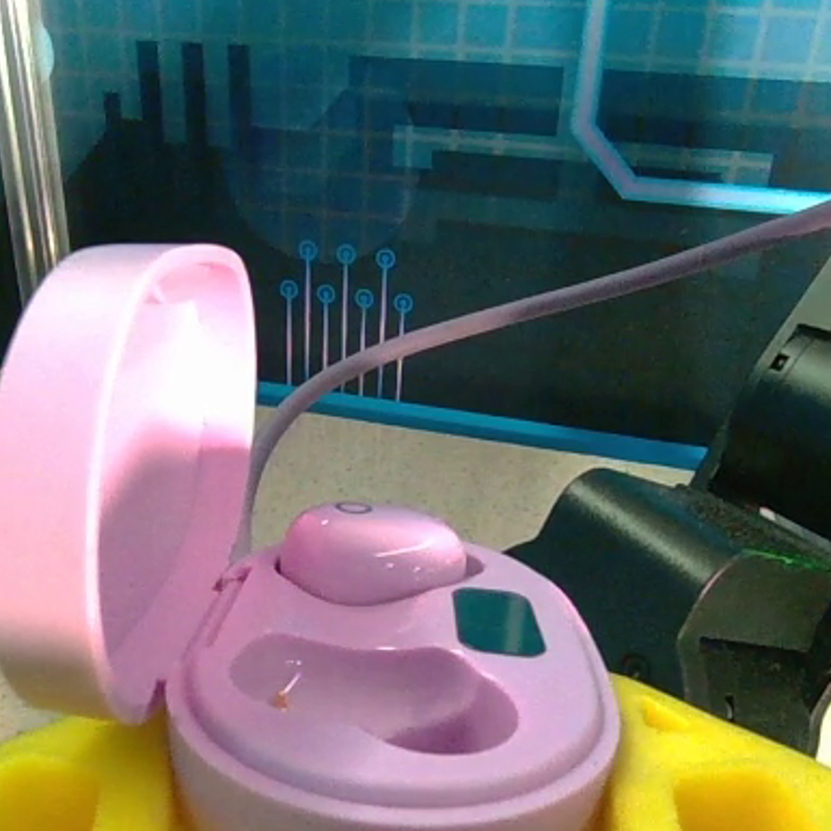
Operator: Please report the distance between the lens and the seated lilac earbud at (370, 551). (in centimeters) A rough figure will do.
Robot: Estimated at 9 cm.
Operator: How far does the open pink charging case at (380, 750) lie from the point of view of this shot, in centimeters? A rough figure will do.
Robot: Approximately 6 cm.
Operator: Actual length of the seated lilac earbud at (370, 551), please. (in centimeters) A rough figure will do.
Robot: It comes to about 2 cm.
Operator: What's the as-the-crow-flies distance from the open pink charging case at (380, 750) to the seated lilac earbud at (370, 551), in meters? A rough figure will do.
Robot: That's roughly 0.03 m.
